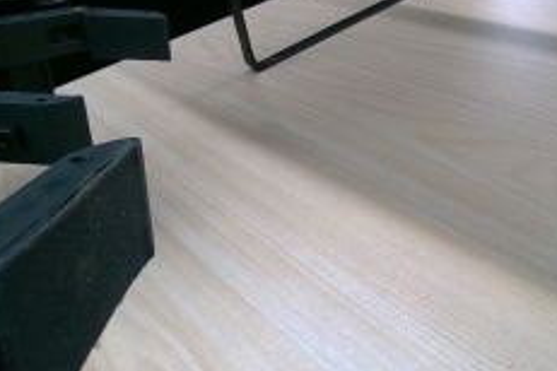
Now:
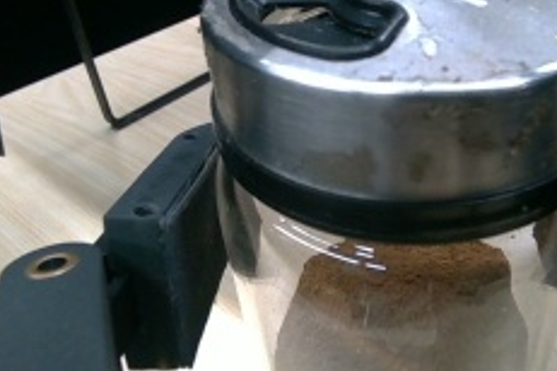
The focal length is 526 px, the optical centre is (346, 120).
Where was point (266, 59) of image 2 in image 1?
moved
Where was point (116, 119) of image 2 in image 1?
[257, 62]
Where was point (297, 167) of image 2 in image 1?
moved
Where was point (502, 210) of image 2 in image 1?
on the gripper
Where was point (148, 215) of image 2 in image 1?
on the gripper
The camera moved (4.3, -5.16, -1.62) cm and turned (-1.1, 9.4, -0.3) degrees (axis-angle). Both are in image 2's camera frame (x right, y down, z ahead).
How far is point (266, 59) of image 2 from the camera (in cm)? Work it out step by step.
Same point in image 1: it moved, so can't triangulate
Depth ~ 4.9 cm
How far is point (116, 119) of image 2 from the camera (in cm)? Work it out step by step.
Same point in image 1: (257, 62)
Lens distortion: small
Without the rotation = (257, 62) rotated by (1.1, -9.4, 0.3) degrees = (165, 48)
Parallax in y = 48 - 119 = -71 px
Pixels from centre = 48 - 120 = -72 px
Depth = (focal length * move down - pixels from centre * move ahead) / parallax = (526 * (-5.16) - (-72) * (-1.62)) / (-71) = (-2714.16 - 116.64) / (-71) = -2830.8 / (-71) = 39.9 cm
